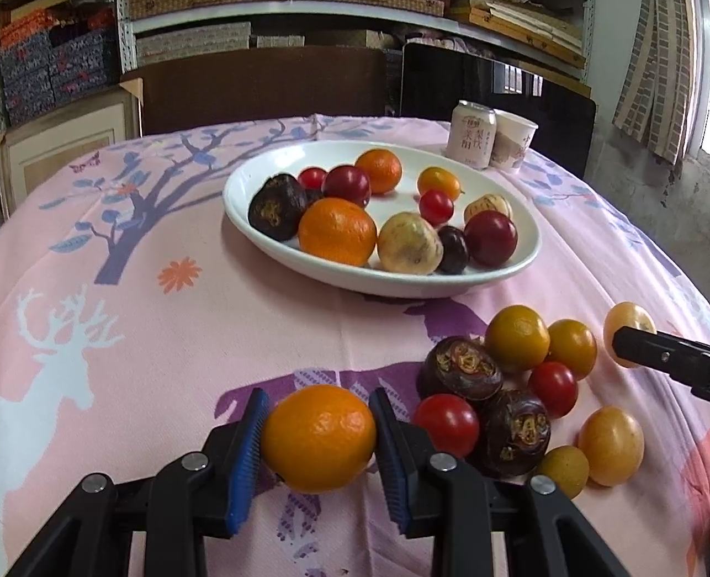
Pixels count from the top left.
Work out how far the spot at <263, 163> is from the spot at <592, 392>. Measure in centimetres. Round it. 32 cm
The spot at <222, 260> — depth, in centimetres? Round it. 22 cm
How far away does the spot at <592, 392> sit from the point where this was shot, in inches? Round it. 7 in
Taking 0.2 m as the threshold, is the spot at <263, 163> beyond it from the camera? yep
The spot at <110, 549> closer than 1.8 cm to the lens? nope
